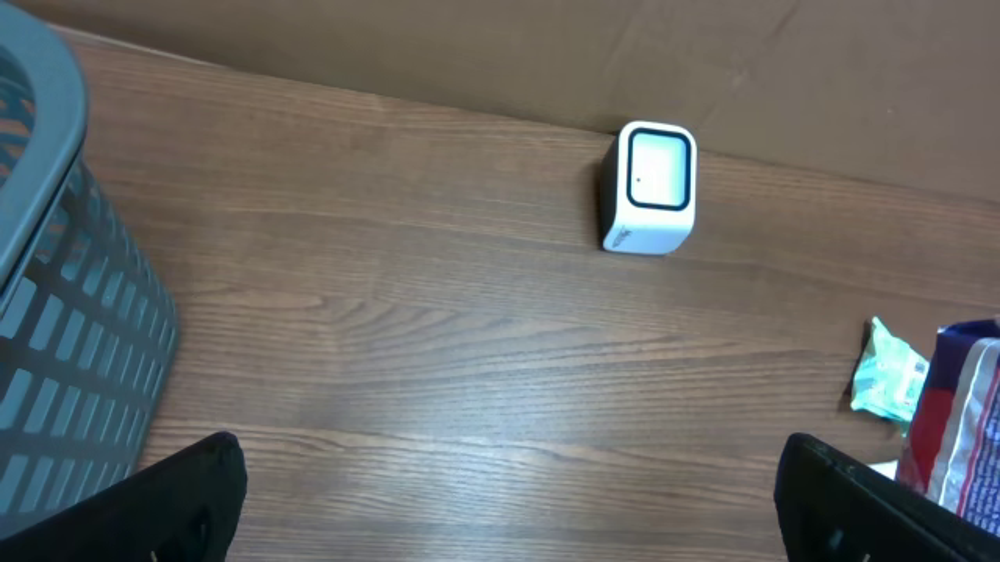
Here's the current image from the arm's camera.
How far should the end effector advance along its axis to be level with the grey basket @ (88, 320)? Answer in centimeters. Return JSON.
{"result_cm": 17.7}
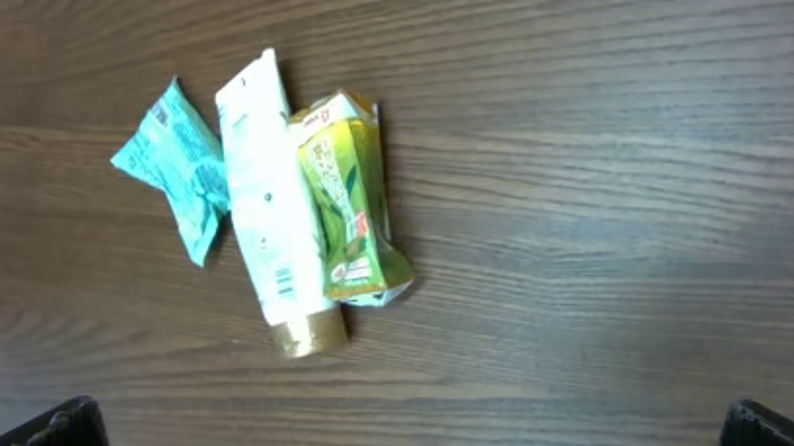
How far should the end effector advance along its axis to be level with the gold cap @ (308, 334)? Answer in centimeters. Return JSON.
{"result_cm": 26.4}
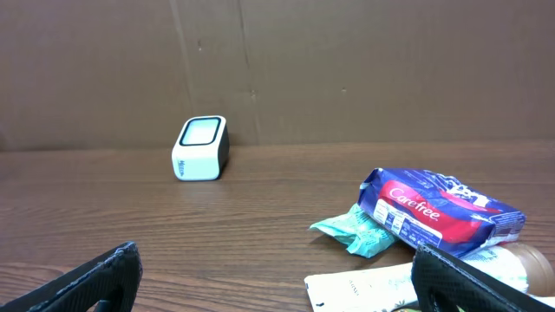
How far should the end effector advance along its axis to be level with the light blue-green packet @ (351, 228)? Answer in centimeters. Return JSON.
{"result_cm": 19.6}
